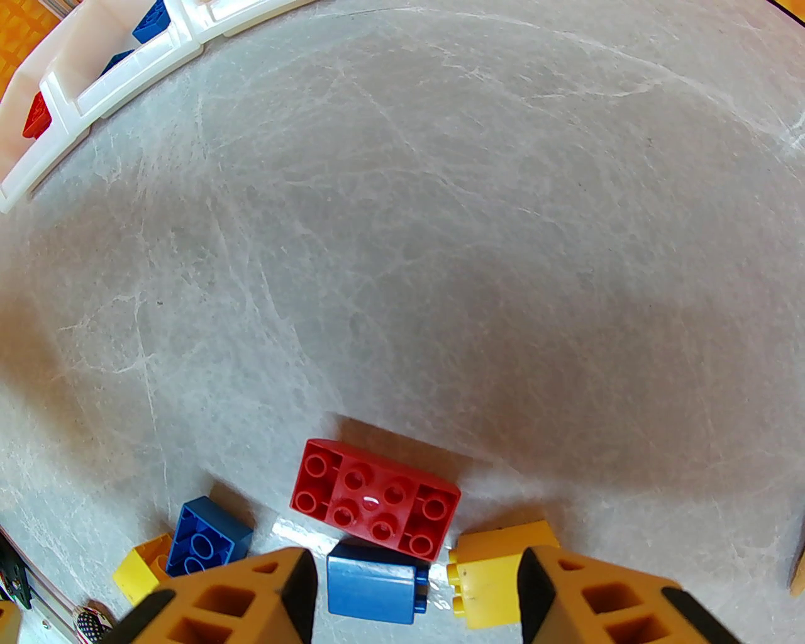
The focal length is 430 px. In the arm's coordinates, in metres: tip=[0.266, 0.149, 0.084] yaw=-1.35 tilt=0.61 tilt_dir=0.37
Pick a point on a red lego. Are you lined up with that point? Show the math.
Red lego: at (376, 497)
Going straight down, the gripper lands at: (431, 494)
Gap right in the image ≈ -0.021 m
Gap up in the image ≈ -0.001 m
Image right, in the arm's axes = (cos(yaw), sin(yaw)) = (cos(-1.35), sin(-1.35)) = (0.219, -0.976)
Image up, in the arm's axes = (-sin(yaw), cos(yaw)) = (0.976, 0.219)
Move = gap right × image right + gap up × image up = -0.021 × (0.219, -0.976) + (-0.001) × (0.976, 0.219) = (-0.006, 0.020) m
Target = tip + move = (0.266, 0.149) + (-0.006, 0.020) = (0.260, 0.169) m
Length of the move = √((-0.006)² + 0.020²) = 0.021 m
Lined up (within 0.02 m)? 0.021 ≥ 0.02, so no
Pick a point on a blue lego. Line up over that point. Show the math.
Blue lego: at (375, 588)
Going straight down, the gripper lands at: (431, 494)
Gap right in the image ≈ -0.023 m
Gap up in the image ≈ -0.045 m
Image right, in the arm's axes = (cos(yaw), sin(yaw)) = (cos(-1.35), sin(-1.35)) = (0.219, -0.976)
Image up, in the arm's axes = (-sin(yaw), cos(yaw)) = (0.976, 0.219)
Move = gap right × image right + gap up × image up = -0.023 × (0.219, -0.976) + (-0.045) × (0.976, 0.219) = (-0.049, 0.013) m
Target = tip + move = (0.266, 0.149) + (-0.049, 0.013) = (0.217, 0.162) m
Length of the move = √((-0.049)² + 0.013²) = 0.051 m
Already lined up (within 0.02 m)? 0.051 ≥ 0.02, so no
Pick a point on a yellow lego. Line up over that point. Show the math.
Yellow lego: at (497, 566)
Going straight down, the gripper lands at: (431, 494)
Gap right in the image ≈ 0.025 m
Gap up in the image ≈ -0.026 m
Image right, in the arm's axes = (cos(yaw), sin(yaw)) = (cos(-1.35), sin(-1.35)) = (0.219, -0.976)
Image up, in the arm's axes = (-sin(yaw), cos(yaw)) = (0.976, 0.219)
Move = gap right × image right + gap up × image up = 0.025 × (0.219, -0.976) + (-0.026) × (0.976, 0.219) = (-0.020, -0.030) m
Target = tip + move = (0.266, 0.149) + (-0.020, -0.030) = (0.246, 0.119) m
Length of the move = √((-0.020)² + (-0.030)²) = 0.036 m
Already lined up (within 0.02 m)? 0.036 ≥ 0.02, so no
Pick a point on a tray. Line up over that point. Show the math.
Tray: at (113, 75)
Going straight down, the gripper lands at: (431, 494)
Gap right in the image ≈ -0.205 m
Gap up in the image ≈ 0.245 m
Image right, in the arm's axes = (cos(yaw), sin(yaw)) = (cos(-1.35), sin(-1.35)) = (0.219, -0.976)
Image up, in the arm's axes = (-sin(yaw), cos(yaw)) = (0.976, 0.219)
Move = gap right × image right + gap up × image up = -0.205 × (0.219, -0.976) + 0.245 × (0.976, 0.219) = (0.194, 0.254) m
Target = tip + move = (0.266, 0.149) + (0.194, 0.254) = (0.460, 0.403) m
Length of the move = √(0.194² + 0.254²) = 0.320 m
Already lined up (within 0.02 m)? 0.320 ≥ 0.02, so no
